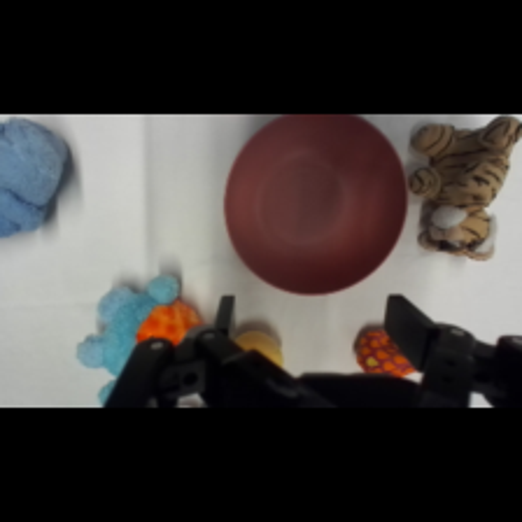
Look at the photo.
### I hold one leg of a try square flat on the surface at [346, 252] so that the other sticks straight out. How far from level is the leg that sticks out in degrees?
30

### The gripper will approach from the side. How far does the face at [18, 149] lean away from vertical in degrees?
77

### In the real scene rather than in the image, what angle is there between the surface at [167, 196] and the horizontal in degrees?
0

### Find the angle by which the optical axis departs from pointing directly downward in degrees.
13

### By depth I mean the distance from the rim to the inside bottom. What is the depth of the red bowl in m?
0.055

